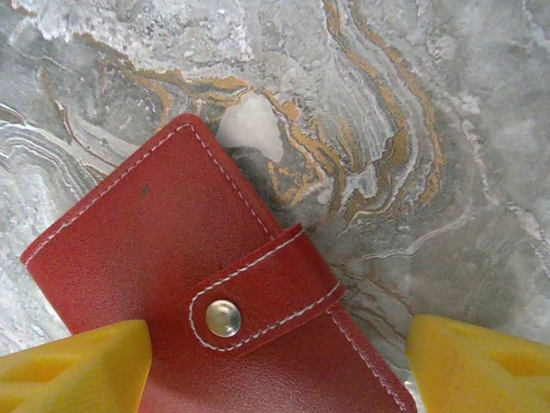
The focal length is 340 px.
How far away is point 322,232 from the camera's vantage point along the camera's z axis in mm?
97

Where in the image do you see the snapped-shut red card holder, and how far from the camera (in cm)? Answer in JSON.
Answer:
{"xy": [163, 258], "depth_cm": 9.5}

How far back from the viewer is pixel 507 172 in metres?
0.08

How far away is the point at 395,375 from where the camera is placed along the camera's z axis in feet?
0.31

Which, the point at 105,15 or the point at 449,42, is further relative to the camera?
the point at 105,15

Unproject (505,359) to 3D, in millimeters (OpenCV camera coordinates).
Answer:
(49, 33, 71)

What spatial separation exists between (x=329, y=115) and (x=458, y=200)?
4.1cm

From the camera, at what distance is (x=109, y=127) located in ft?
0.36

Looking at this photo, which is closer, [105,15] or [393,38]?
[393,38]

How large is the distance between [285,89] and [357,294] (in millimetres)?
62

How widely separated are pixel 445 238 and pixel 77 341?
94 mm

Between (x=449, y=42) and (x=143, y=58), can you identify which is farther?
(x=143, y=58)

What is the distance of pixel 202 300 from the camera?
0.09m

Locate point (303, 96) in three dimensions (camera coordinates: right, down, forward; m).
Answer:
(0.008, -0.031, 0.093)

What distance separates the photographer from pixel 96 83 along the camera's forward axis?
0.11m

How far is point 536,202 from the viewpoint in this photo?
0.08 metres

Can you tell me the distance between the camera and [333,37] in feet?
0.29
